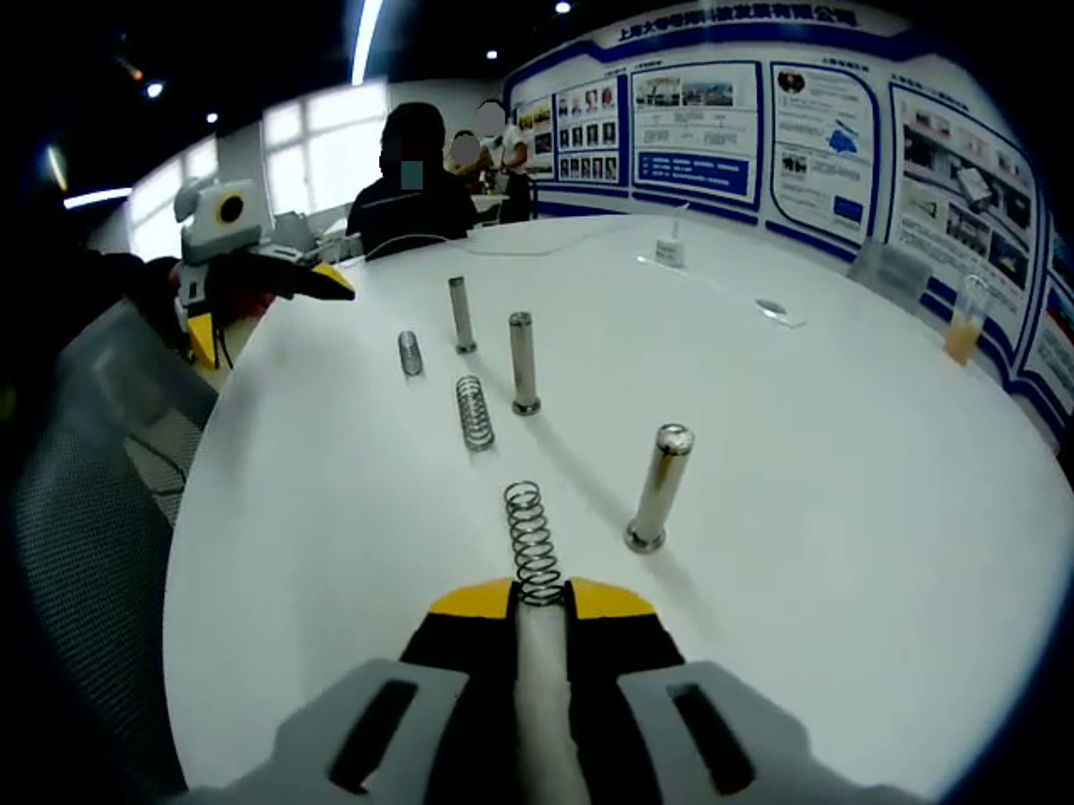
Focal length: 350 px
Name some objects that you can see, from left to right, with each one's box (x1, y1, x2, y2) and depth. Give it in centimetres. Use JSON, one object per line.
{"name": "silver metal pin", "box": [448, 277, 477, 354], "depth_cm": 26.0}
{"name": "silver metal pin", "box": [508, 312, 540, 416], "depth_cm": 19.9}
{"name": "silver metal pin", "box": [624, 424, 695, 553], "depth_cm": 12.7}
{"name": "small white plastic object", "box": [654, 216, 685, 268], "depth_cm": 43.2}

